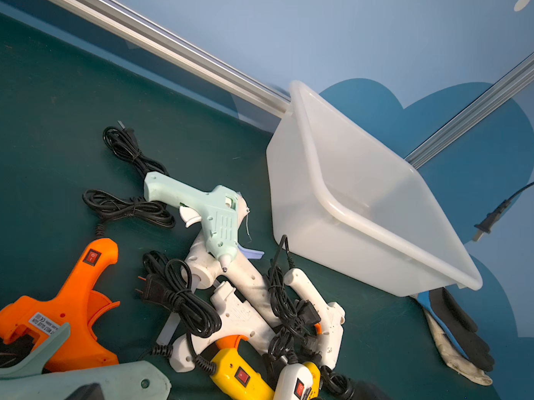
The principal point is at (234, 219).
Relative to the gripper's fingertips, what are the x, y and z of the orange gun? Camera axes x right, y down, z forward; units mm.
(-125, 4, 100)

